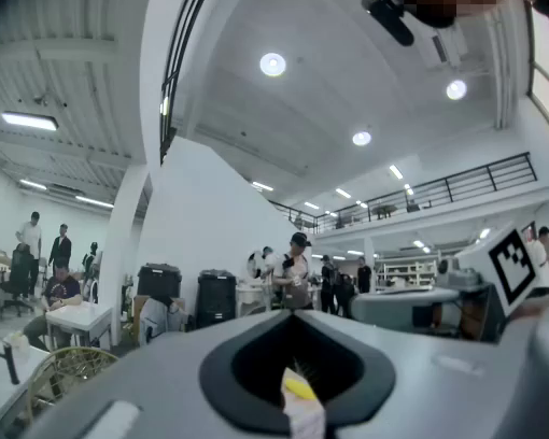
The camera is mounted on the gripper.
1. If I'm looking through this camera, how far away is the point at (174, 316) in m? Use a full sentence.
The point at (174, 316) sits 1.36 m from the camera.
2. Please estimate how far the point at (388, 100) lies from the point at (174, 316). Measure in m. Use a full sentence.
Taking depth into account, the point at (388, 100) and the point at (174, 316) are 6.88 m apart.
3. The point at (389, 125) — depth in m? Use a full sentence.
The depth of the point at (389, 125) is 4.45 m.
